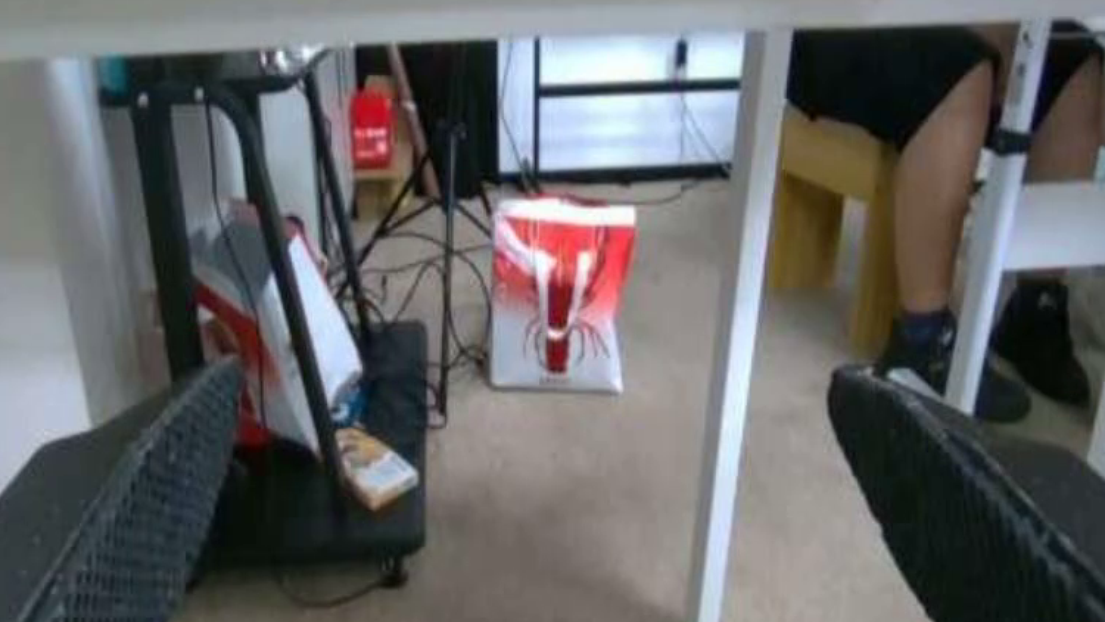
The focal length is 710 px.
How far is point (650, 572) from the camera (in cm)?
115.2
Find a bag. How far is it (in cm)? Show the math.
Position in the image: (559, 248)
Edges: (492, 290), (620, 296)
Size in the image = √((620 − 492)² + (296 − 290)²) = 128 px
True size ≈ 27.9 cm
Distance from the camera = focal length × true size / size in the image = 710 × 27.9 / 128 = 154.8 cm
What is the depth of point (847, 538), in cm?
119.2
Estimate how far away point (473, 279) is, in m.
2.069
